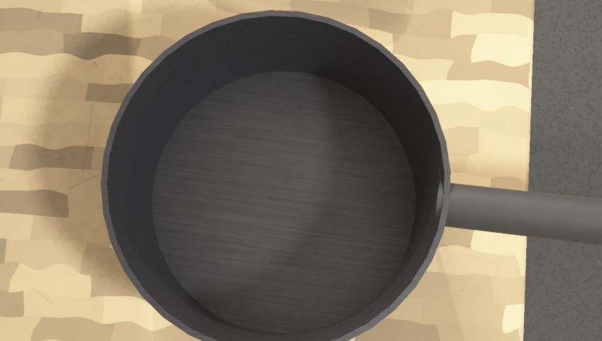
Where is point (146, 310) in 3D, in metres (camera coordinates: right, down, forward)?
(-0.092, 0.083, 0.458)

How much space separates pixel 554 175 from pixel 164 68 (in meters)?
0.81

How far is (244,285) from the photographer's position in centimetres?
45.5

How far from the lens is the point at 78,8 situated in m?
0.49

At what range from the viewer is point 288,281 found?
45.5cm

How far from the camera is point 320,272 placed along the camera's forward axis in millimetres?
455

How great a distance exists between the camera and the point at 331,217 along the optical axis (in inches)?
18.11

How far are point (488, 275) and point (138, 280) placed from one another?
0.21 metres

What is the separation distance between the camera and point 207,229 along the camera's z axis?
18.12 inches

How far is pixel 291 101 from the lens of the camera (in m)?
0.47

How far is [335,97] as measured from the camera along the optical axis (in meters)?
0.47

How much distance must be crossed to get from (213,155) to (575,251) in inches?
29.47

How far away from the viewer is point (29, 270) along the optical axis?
1.519 feet

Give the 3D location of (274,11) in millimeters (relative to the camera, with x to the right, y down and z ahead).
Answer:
(-13, -80, 385)

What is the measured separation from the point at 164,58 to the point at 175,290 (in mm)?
131

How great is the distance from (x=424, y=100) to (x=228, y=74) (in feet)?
0.44

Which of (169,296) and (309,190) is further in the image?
(309,190)

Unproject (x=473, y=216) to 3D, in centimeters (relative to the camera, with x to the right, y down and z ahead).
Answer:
(8.3, 2.2, 36.7)

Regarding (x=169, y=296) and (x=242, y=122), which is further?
(x=242, y=122)

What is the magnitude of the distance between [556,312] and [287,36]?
30.71 inches
